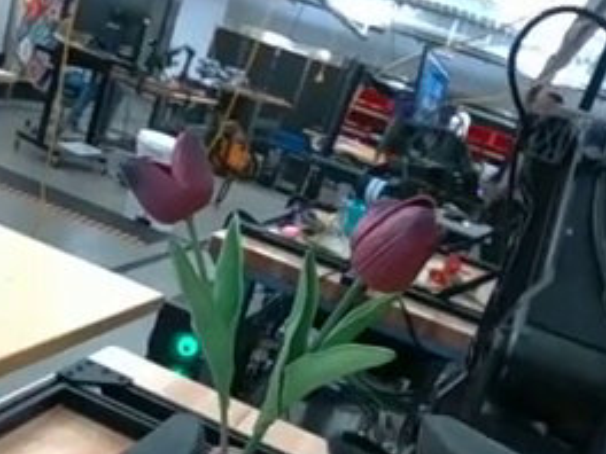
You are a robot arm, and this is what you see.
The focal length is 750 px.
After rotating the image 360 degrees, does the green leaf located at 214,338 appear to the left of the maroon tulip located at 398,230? yes
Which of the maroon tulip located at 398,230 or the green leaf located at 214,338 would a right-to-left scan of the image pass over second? the green leaf
